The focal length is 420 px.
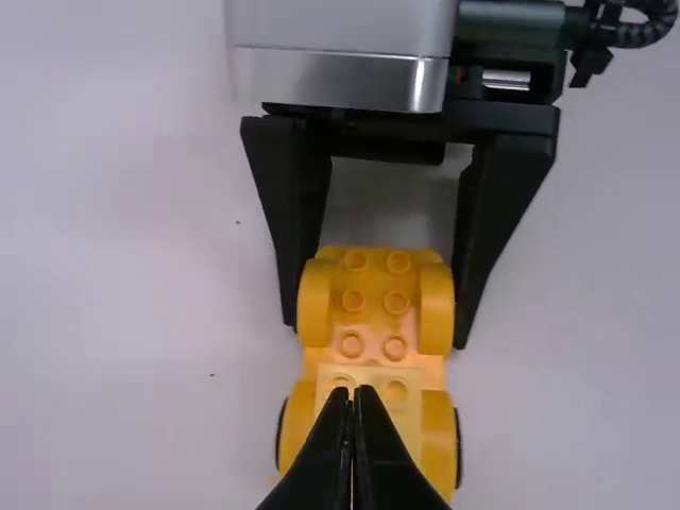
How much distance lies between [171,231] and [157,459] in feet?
0.329

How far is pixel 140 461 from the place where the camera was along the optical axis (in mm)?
161

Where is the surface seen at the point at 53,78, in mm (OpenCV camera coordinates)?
(-176, -108, 245)

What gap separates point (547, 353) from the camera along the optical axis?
6.50 inches

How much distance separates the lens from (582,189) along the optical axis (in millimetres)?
191

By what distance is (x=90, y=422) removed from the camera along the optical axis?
16.8 centimetres

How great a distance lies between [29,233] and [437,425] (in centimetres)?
21.2

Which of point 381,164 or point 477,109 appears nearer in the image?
point 477,109

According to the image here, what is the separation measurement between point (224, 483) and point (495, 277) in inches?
5.37

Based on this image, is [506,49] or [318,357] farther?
[318,357]

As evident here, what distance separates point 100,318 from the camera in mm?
185

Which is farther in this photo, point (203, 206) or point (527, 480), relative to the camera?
point (203, 206)

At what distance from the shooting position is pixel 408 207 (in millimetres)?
194

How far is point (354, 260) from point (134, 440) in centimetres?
11.3

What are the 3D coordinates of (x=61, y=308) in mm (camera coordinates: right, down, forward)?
(-132, 23, 188)

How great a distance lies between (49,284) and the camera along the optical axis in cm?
19.3

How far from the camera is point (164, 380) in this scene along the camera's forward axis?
172 millimetres
